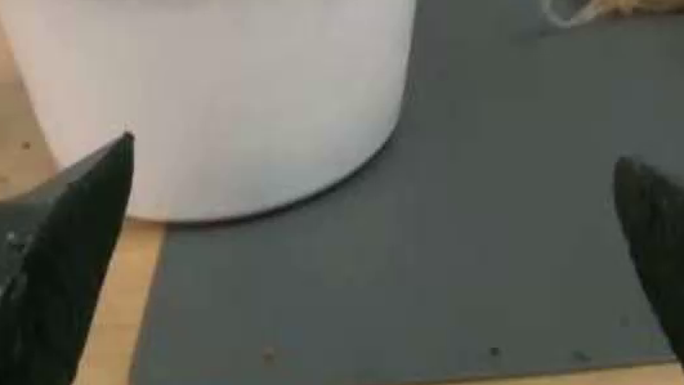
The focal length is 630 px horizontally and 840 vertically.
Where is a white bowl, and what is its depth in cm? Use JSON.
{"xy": [214, 7], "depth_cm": 22.0}
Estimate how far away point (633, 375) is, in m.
0.201
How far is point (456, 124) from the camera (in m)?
0.330
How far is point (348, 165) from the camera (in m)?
0.284
